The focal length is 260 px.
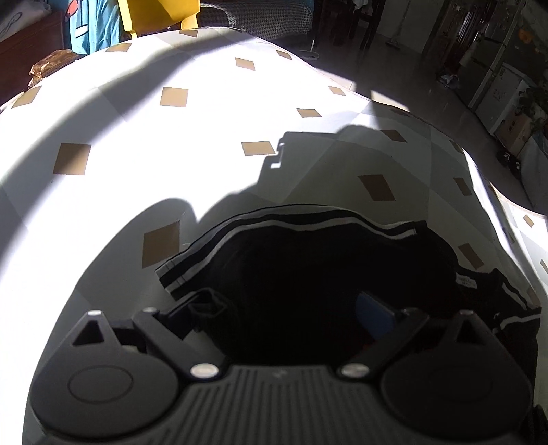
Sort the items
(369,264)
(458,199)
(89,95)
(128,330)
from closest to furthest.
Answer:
(128,330)
(369,264)
(89,95)
(458,199)

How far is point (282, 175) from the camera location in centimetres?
29.0

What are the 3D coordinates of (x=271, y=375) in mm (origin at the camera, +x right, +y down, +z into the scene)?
(-2, 36, 59)

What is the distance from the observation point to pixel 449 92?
218.5cm

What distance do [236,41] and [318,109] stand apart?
28.2cm

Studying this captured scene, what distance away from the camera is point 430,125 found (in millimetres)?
524

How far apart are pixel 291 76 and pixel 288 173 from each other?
337mm

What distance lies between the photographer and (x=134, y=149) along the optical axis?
262 mm

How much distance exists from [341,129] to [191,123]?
0.808 ft

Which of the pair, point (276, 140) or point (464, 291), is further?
point (276, 140)

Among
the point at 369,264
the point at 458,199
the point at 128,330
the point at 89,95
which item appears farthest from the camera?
the point at 458,199

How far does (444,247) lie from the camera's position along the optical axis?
21.8cm

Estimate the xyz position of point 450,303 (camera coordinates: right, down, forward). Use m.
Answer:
(0.162, 0.063, 0.196)

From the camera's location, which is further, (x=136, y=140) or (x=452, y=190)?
(x=452, y=190)

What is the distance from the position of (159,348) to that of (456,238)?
0.368m

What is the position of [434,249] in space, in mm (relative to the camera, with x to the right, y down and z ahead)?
(150, 12, 215)

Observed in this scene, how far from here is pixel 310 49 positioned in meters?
1.475

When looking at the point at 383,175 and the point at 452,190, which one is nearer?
the point at 383,175

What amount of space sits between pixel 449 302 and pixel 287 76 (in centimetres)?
51.9

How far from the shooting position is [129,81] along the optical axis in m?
0.285

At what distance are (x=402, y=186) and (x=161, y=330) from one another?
332 mm

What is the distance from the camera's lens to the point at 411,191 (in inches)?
12.51

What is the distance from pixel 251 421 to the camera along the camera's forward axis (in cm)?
4.4
